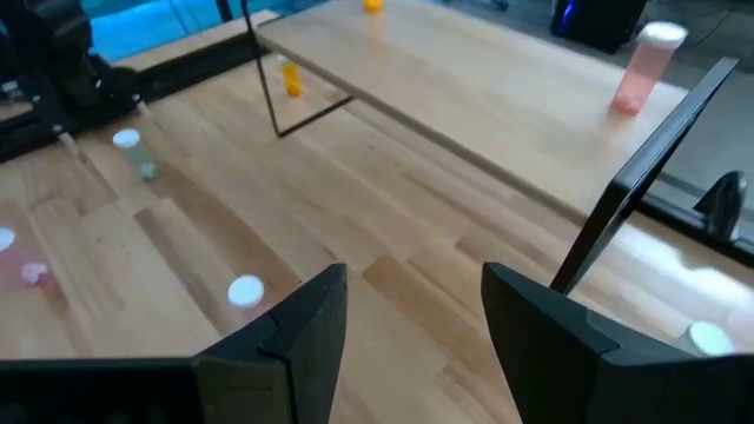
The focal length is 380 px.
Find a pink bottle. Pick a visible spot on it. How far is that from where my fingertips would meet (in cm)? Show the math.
Where the fingertips would meet: at (422, 276), depth ~ 10.9 cm
Pink bottle: at (663, 34), depth ~ 26.7 cm
Ahead = object depth - fingertip depth = 26.7 - 10.9 = 15.8 cm
Right of the fingertips ~ 18.6 cm
Down from the fingertips ~ -14.3 cm
Straight-line distance = sqrt(ahead**2 + right**2 + down**2) = sqrt(15.8**2 + 18.6**2 + (-14.3)**2) = 28.3 cm
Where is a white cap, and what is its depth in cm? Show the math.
Position in the image: (247, 287)
Edges: (227, 291), (263, 291)
Apparent span = 263 - 227 = 36 px
Real span ~ 2.8 cm
Distance = focal length * real span / apparent span = 380 * 2.8 / 36 = 29.6 cm
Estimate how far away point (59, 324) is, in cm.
35.3
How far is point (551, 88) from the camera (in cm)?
33.3
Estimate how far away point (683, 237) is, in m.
0.408
